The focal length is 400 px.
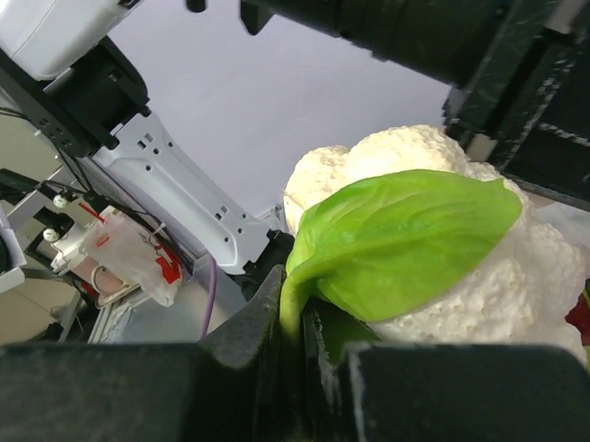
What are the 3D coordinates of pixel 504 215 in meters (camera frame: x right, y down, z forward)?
(0.046, -0.001, 0.088)

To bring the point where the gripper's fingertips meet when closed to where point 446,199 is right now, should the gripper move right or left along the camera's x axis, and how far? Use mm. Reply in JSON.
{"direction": "right", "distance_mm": 33}

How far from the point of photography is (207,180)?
427 millimetres

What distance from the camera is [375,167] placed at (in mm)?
104

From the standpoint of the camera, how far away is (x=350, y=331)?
0.276 feet

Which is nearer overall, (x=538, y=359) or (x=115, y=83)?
(x=538, y=359)

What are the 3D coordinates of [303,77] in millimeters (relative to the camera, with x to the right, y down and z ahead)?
(15, -242, 675)

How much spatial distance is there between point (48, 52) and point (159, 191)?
151 mm

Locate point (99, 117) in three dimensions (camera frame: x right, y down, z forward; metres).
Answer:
(-0.178, -0.094, 0.363)

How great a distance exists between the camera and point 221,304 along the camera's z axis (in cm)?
68.8

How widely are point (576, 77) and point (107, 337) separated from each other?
2.974 ft

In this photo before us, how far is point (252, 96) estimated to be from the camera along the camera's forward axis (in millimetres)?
685

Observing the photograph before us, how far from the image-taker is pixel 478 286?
0.280ft

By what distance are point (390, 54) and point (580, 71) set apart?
67 mm

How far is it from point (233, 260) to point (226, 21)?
0.391 metres

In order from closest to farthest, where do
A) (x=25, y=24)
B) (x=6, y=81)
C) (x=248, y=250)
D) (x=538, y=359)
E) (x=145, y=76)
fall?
(x=538, y=359) → (x=25, y=24) → (x=6, y=81) → (x=248, y=250) → (x=145, y=76)

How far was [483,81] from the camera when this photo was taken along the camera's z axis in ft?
0.430

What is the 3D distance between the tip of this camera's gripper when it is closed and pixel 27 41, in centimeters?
28.3

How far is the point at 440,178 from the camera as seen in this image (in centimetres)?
8.9

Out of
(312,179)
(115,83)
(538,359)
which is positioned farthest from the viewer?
(115,83)

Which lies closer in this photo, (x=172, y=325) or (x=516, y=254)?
(x=516, y=254)

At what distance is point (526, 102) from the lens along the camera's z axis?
137 mm

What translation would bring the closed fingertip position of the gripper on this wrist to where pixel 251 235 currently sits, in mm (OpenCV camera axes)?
(-49, -4, 299)

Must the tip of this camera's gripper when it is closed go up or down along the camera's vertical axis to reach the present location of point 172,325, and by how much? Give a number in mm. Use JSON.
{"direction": "down", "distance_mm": 173}

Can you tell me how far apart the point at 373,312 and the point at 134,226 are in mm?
719

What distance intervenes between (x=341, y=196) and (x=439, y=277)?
2.9cm

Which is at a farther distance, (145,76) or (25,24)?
(145,76)
